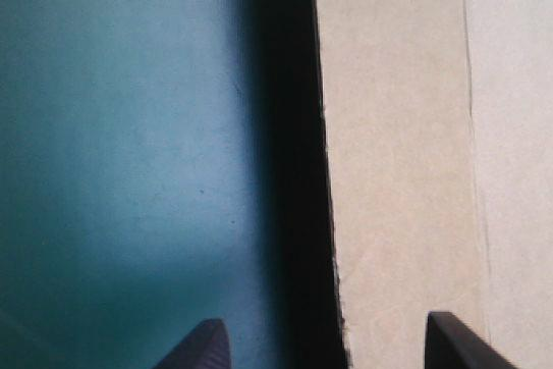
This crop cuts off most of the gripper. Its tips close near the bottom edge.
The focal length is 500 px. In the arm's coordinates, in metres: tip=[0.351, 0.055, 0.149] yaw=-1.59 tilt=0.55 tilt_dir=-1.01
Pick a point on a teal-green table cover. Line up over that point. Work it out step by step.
Teal-green table cover: pixel (122, 182)
Where the gripper would land: (236, 295)
Error right in the image ≈ -0.036 m
Error up in the image ≈ 0.042 m
Image right, in the arm's axes = (cos(yaw), sin(yaw)) = (cos(-1.59), sin(-1.59)) = (-0.019, -1.000)
Image up, in the arm's axes = (-sin(yaw), cos(yaw)) = (1.000, -0.019)
Move = error right × image right + error up × image up = -0.036 × (-0.019, -1.000) + 0.042 × (1.000, -0.019) = (0.043, 0.035) m
Goal = tip + move = (0.351, 0.055) + (0.043, 0.035) = (0.394, 0.090) m
Length of the move = √(0.043² + 0.035²) = 0.055 m
Lined up to begin with (within 0.02 m)? 0.055 ≥ 0.02, so no
